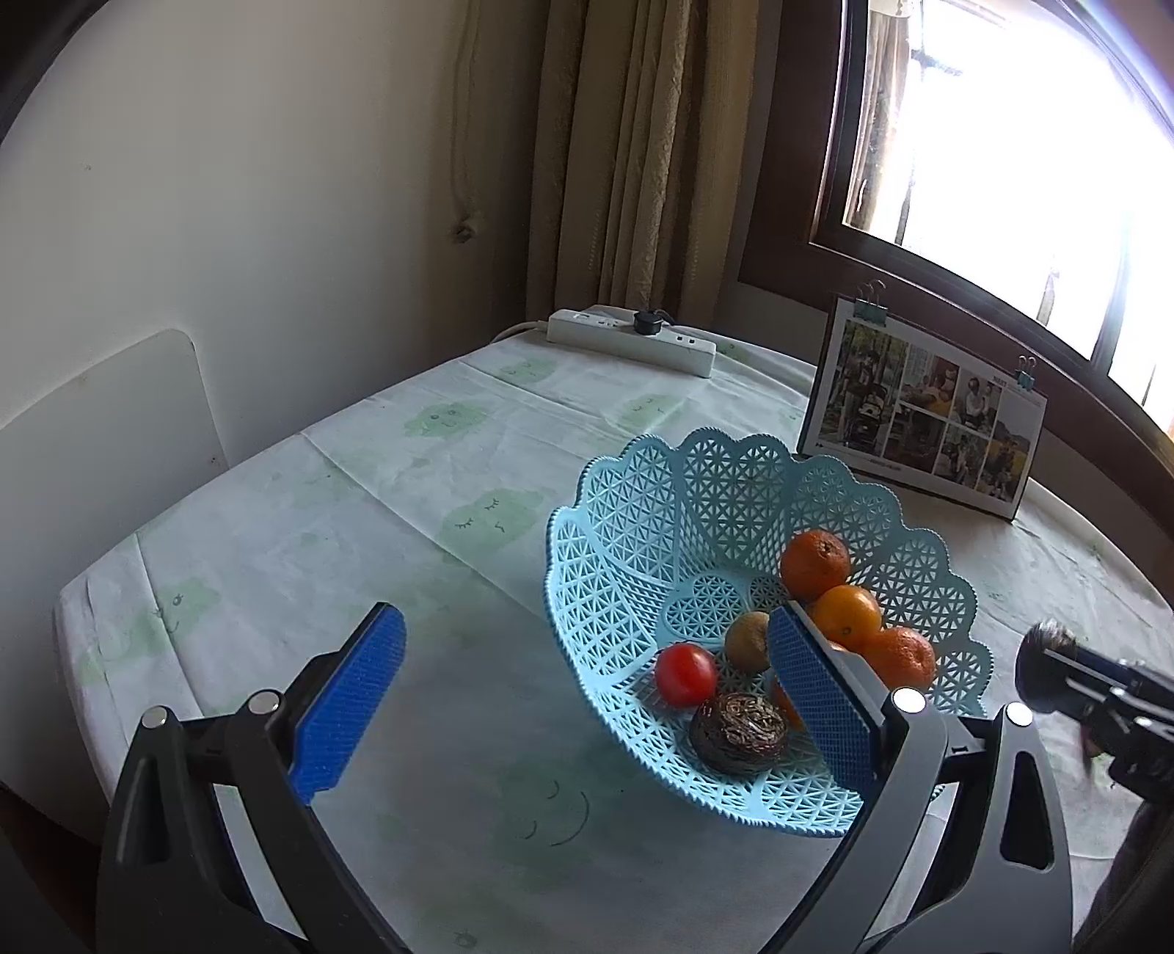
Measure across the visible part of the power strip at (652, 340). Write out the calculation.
Physical size ≈ 18.4 cm
Edges: (549, 317), (714, 355)
Size in pixels = √((714 − 549)² + (355 − 317)²) = 169 px
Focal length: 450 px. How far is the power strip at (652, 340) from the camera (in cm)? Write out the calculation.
Depth = focal length × physical size / size in pixels = 450 × 18.4 / 169 = 49.0 cm
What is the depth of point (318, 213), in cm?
44.3
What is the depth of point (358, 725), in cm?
7.7
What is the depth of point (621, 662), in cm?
17.3
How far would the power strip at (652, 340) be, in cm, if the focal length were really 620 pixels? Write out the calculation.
Depth = focal length × physical size / size in pixels = 620 × 18.4 / 169 = 67.5 cm
